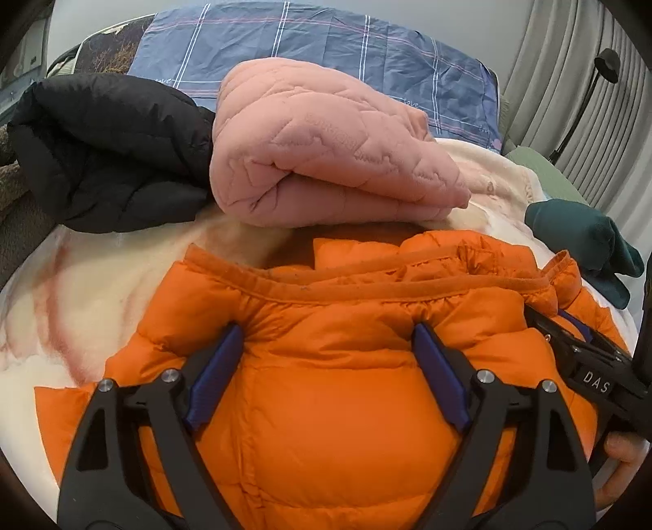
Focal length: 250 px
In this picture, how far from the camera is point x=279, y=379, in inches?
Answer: 3.6
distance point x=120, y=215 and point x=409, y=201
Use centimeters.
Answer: 22.0
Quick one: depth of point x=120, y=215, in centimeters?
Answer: 13.5
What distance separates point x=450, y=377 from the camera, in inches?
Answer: 3.0
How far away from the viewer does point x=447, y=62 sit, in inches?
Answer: 27.7
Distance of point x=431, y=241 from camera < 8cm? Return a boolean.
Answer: false
